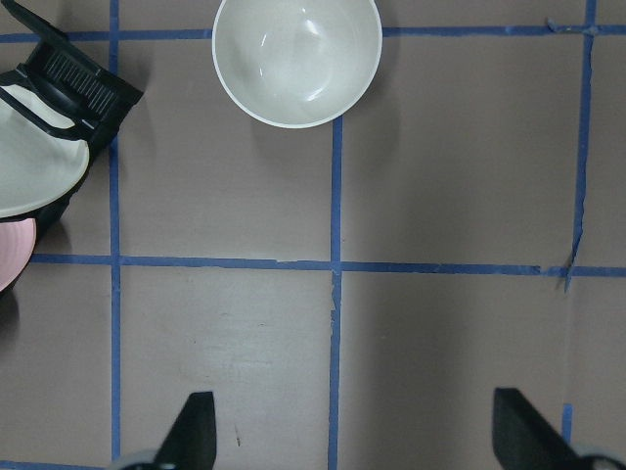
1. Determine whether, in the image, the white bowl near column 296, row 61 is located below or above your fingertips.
above
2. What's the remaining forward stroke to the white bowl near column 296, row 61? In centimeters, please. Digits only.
31.8
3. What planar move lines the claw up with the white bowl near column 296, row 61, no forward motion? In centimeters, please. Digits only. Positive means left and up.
[3.4, 19.9]
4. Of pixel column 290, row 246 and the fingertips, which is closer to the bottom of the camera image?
the fingertips
